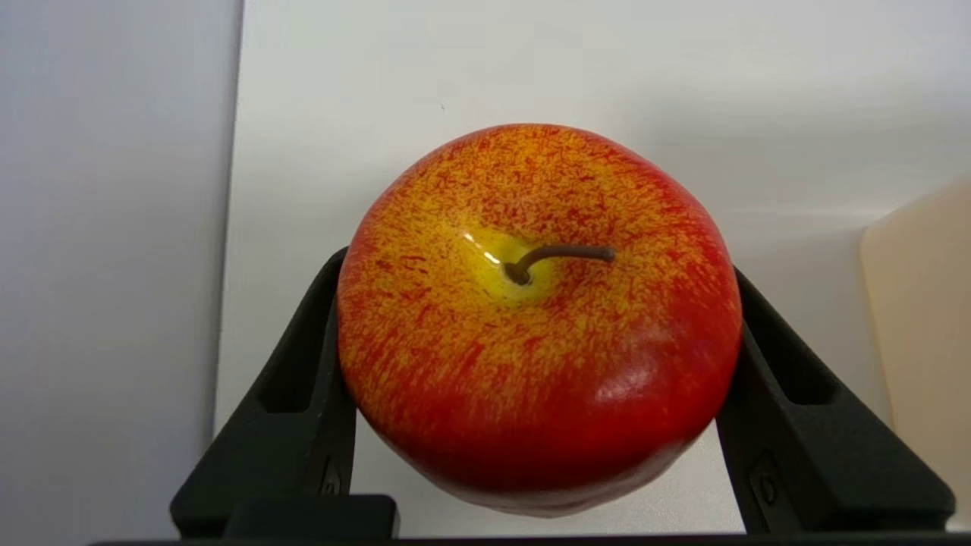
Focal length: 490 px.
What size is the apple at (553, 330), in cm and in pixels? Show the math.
Physical size ≈ 6.6 cm
Opposite edges: (385, 191), (689, 444)
Size in pixels = √((689 − 385)² + (444 − 191)²) = 396 px
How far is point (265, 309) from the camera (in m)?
0.17
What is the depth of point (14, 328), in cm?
12.9
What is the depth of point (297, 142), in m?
0.19
